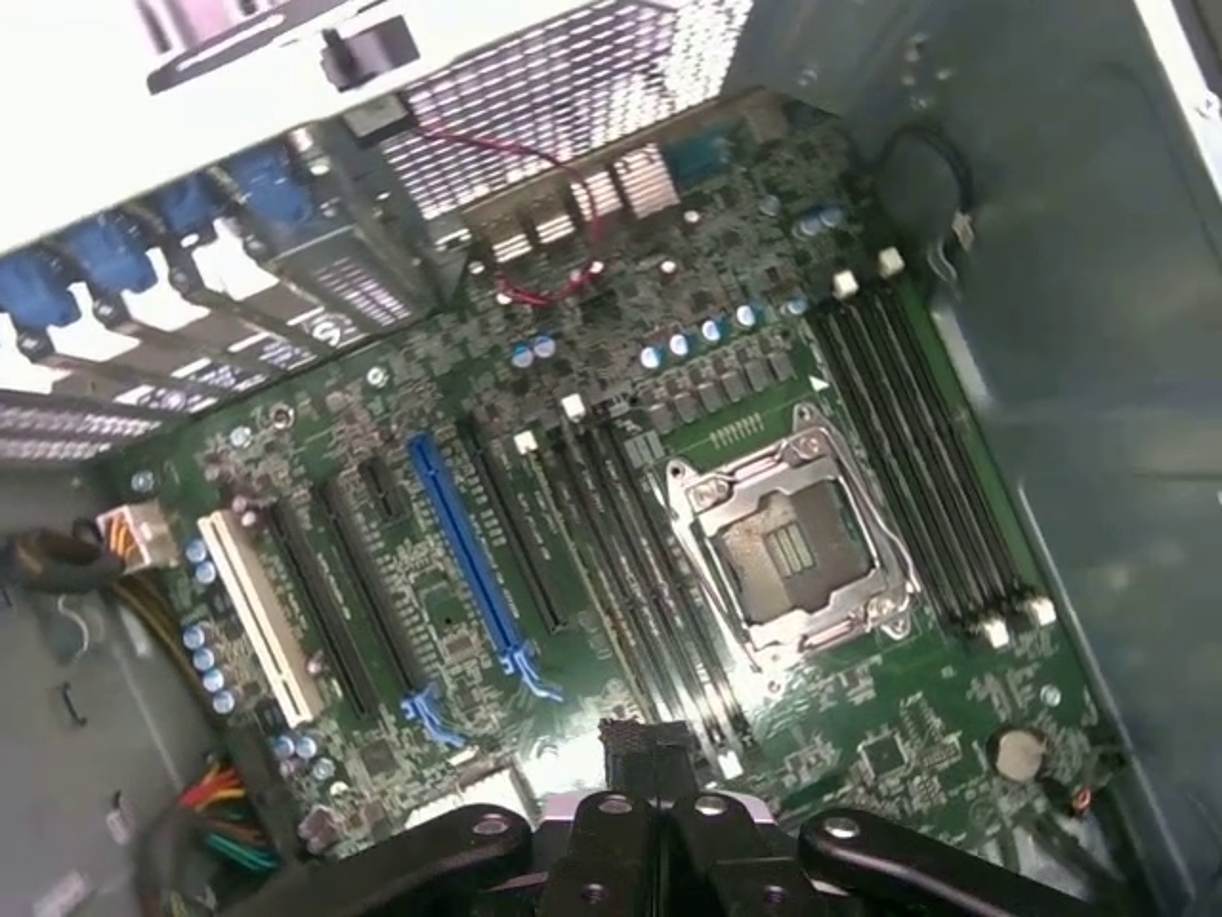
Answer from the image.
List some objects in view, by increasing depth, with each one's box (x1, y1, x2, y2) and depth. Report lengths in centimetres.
- gray metal computer case: [0, 0, 1222, 911], 22.9 cm
- colorful wire bundle: [179, 764, 279, 873], 26.2 cm
- white PCI slot: [199, 510, 325, 728], 28.1 cm
- blue PCIe slot: [407, 434, 561, 701], 28.4 cm
- black RAM slot: [355, 455, 411, 523], 28.7 cm
- black PCIe slot: [311, 480, 426, 697], 28.7 cm
- black PCIe slot: [267, 502, 378, 716], 28.8 cm
- black PCIe slot: [456, 418, 567, 634], 29.0 cm
- green computer motherboard: [107, 113, 1102, 858], 29.5 cm
- red wire: [418, 124, 601, 308], 29.5 cm
- black PCIe slot: [586, 426, 750, 737], 29.6 cm
- black PCIe slot: [573, 436, 726, 745], 29.6 cm
- black PCIe slot: [540, 441, 687, 718], 29.7 cm
- silver CPU socket: [666, 403, 913, 651], 30.1 cm
- black PCIe slot: [838, 306, 995, 617], 30.1 cm
- black PCIe slot: [850, 304, 1008, 609], 30.2 cm
- black PCIe slot: [876, 302, 1025, 594], 30.2 cm
- black PCIe slot: [817, 317, 960, 621], 30.3 cm

